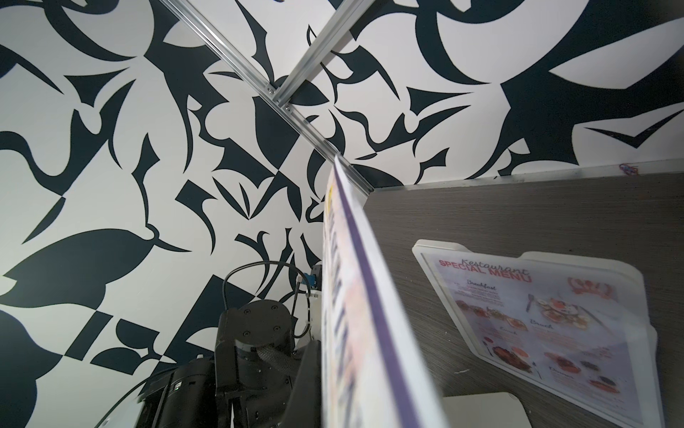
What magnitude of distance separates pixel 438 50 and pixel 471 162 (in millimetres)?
247

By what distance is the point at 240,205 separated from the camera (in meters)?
0.67

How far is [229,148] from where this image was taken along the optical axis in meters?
0.64

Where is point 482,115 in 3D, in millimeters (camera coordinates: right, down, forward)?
(276, -168, 430)

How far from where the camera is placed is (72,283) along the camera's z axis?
50.0cm

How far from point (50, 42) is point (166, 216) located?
0.38m

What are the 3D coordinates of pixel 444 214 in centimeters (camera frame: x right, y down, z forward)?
(26.5, -0.3, 54.8)

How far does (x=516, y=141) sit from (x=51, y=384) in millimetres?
1019

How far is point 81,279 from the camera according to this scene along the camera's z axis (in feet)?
1.66

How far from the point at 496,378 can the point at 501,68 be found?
16.41 inches

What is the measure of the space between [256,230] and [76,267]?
378mm

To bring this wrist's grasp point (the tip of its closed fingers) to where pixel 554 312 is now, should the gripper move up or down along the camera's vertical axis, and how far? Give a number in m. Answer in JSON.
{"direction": "down", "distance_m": 0.025}

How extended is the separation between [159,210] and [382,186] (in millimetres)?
635

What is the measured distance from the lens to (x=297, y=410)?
0.203ft

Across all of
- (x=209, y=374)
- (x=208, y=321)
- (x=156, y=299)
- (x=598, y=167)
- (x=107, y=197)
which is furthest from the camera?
(x=208, y=321)

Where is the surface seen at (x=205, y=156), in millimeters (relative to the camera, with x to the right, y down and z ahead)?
(-319, -143, 616)

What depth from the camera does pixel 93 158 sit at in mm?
510

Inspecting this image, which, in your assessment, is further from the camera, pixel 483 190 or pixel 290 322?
pixel 483 190

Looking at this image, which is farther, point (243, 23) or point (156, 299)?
point (156, 299)

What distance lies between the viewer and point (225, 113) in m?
0.64

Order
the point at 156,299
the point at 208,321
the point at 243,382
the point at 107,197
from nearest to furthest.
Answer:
1. the point at 243,382
2. the point at 107,197
3. the point at 156,299
4. the point at 208,321

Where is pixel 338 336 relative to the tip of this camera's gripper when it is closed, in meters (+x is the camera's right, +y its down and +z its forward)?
(0.002, -0.016, -0.021)

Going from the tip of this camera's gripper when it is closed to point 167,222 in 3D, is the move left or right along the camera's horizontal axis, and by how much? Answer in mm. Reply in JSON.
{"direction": "left", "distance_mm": 392}

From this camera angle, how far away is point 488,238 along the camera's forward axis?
443mm

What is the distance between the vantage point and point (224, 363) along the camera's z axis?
21.3 centimetres

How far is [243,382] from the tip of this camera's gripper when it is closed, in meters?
0.18

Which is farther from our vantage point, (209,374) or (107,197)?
(107,197)
